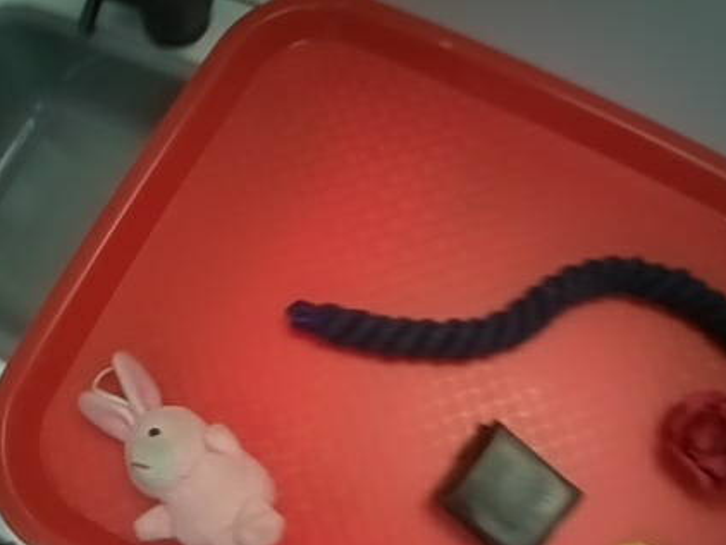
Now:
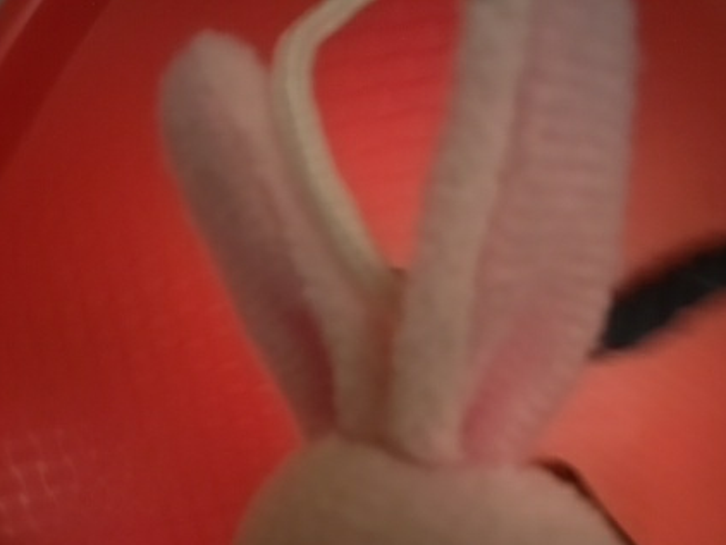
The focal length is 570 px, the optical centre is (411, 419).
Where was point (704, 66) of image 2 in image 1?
[585, 178]
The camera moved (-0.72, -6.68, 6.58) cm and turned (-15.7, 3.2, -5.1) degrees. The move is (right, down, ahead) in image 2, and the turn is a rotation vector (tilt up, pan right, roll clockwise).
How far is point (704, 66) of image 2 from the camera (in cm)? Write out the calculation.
Same point in image 1: (585, 178)
Lens distortion: too large to triangulate
Depth by eye ≈ 16.1 cm
